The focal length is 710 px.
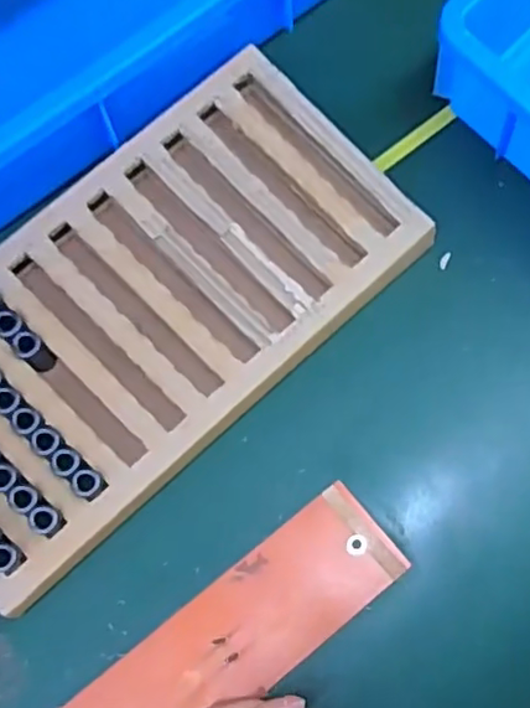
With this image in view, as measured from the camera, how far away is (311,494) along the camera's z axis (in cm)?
44.6

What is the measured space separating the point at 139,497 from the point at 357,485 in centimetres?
13.5

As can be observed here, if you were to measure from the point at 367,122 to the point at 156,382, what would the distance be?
0.765ft

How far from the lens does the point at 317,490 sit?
446 mm

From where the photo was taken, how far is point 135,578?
17.11 inches

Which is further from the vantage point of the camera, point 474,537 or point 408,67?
point 408,67

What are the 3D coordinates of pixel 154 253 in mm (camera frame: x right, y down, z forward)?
(-66, -57, 488)

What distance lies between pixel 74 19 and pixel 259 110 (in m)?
0.17

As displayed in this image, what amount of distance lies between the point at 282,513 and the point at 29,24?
1.309 ft

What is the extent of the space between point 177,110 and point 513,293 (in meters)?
0.25

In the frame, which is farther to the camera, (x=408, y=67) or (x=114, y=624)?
(x=408, y=67)

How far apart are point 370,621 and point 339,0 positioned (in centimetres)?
43.7

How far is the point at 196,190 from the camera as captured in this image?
49.9 centimetres

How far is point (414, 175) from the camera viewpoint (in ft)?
1.70

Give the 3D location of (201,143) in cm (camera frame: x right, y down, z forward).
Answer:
(-3.6, -12.8, 51.0)

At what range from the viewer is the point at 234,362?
458mm

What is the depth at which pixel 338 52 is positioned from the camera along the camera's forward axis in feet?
1.81

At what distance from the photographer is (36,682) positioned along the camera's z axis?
0.42 m

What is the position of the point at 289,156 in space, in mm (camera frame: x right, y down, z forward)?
(20, -121, 505)

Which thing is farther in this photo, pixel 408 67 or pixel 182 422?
pixel 408 67

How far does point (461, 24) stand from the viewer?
18.36 inches
